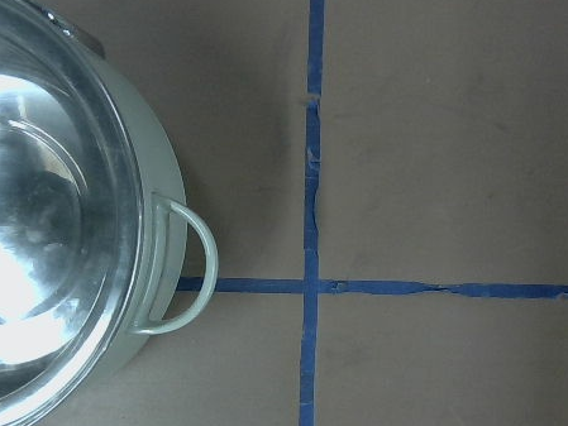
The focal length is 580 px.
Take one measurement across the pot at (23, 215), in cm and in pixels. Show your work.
True size ≈ 20.3 cm
Edges: (36, 4), (36, 420)
Size in pixels = 420 − 4 = 416 px
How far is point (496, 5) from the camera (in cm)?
39.6
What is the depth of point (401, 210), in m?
0.406
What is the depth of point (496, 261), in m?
0.406
